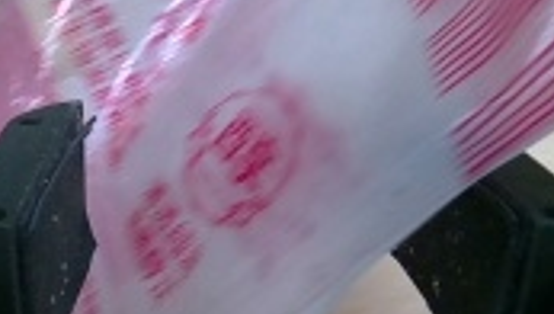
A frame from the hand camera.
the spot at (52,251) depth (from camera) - 0.08 metres.
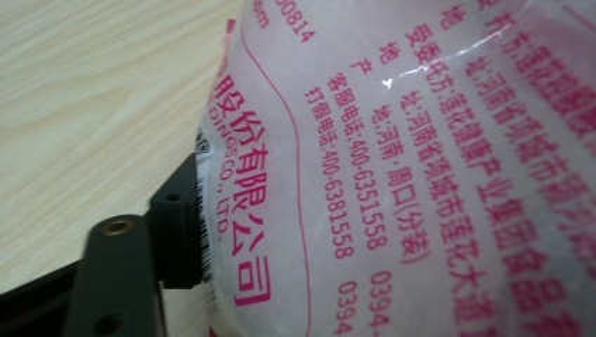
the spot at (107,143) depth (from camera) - 0.12 metres.
